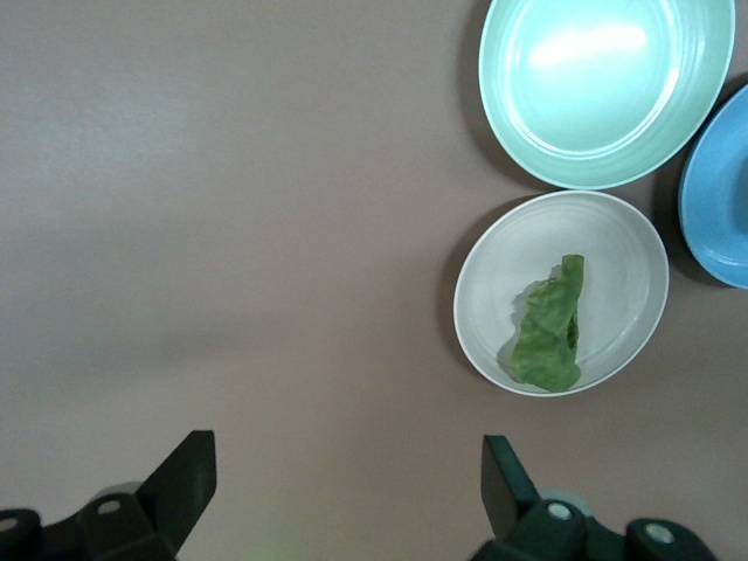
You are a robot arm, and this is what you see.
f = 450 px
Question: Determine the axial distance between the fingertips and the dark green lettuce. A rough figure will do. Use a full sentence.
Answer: For the fingertips to be even with the dark green lettuce, the arm must advance 238 mm.

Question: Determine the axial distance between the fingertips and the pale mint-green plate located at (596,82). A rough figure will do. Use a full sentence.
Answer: For the fingertips to be even with the pale mint-green plate located at (596,82), the arm must advance 221 mm.

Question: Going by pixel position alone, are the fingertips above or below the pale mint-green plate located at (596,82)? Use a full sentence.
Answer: The fingertips appear below the pale mint-green plate located at (596,82) in the image.

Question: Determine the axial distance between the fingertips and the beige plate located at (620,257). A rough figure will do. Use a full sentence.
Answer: For the fingertips to be even with the beige plate located at (620,257), the arm must advance 261 mm.

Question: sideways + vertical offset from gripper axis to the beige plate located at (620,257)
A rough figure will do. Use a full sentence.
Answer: Centering the claw on the beige plate located at (620,257) means moving it 235 mm right and 66 mm up.

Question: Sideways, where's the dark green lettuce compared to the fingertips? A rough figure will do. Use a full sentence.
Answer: The lateral offset of the dark green lettuce from the gripper fingertips is 160 mm right.

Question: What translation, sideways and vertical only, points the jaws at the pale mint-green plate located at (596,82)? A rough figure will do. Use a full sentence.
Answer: Before approaching the pale mint-green plate located at (596,82), the arm must first move 188 mm right and 209 mm up.

